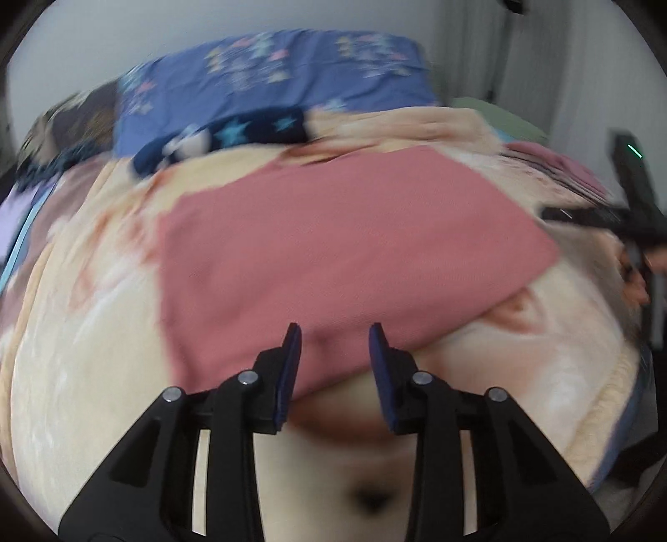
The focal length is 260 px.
i need the depth for the navy star-patterned garment at (225, 136)
Report lengths in inches. Roughly is fine. Number only.
15
Tell me: the blue tree-print pillow at (271, 71) or the spot at pixel (522, 335), which is nearer the camera?
spot at pixel (522, 335)
Taking depth into account, what's the distance between the navy star-patterned garment at (225, 136) and the spot at pixel (340, 210), in inches? Roughly is fine. Number only.
11
what is distance of the pink knit garment at (334, 250) to the camera
Report lengths in inches. Roughly is fine. Number only.
8
Work out which of the spot at pixel (229, 340) and the spot at pixel (409, 269) is closer to the camera.
spot at pixel (229, 340)
For this image, is the camera closer to the spot at pixel (340, 210) or not, when compared with the spot at pixel (352, 332)? Yes or no?
No.
Estimate the camera's range to the spot at pixel (335, 96). Report lengths in inches. Roughly is fine. Number only.
36
